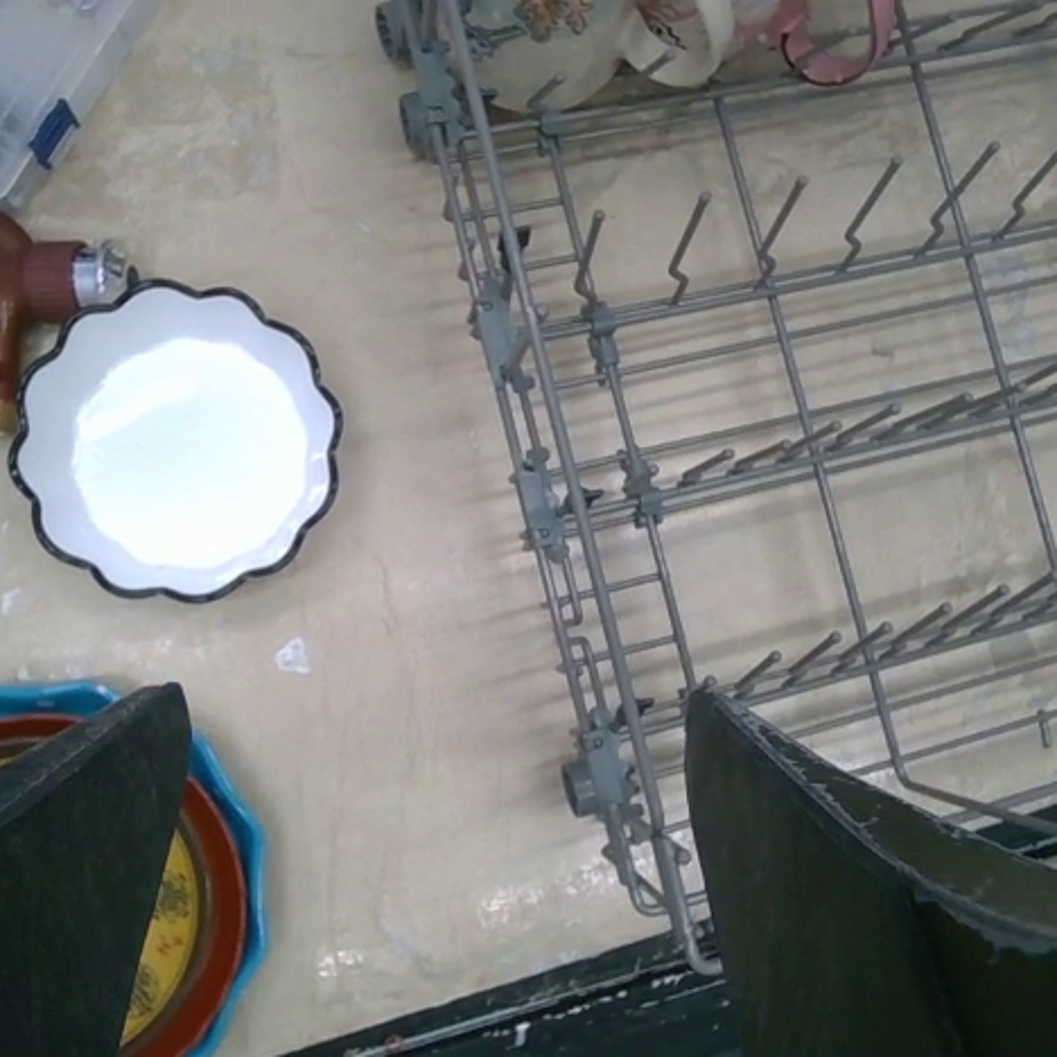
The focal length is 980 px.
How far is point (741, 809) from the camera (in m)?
0.114
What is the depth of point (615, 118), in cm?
49.6
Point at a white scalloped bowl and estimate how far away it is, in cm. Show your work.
Position in the image: (172, 452)
Edge pixels: (20, 428), (333, 453)
Apparent size = √((333 − 20)² + (453 − 428)²) = 314 px
Real size ≈ 13.5 cm
Distance from the camera = focal length × real size ÷ apparent size = 980 × 13.5 ÷ 314 = 42.1 cm
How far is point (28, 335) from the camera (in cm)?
45.7
